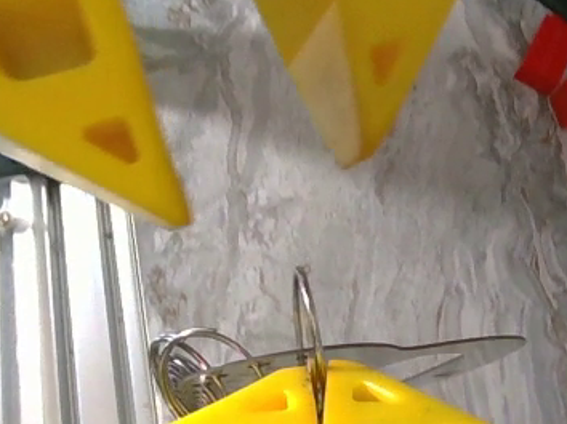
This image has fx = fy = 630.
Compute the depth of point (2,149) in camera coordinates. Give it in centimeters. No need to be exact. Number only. 8
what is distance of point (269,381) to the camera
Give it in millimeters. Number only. 87
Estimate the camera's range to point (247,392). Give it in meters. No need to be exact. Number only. 0.08
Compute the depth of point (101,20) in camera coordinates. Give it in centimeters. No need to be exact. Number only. 7
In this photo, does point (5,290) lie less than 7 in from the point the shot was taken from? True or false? false
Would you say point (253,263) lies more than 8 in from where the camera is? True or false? true
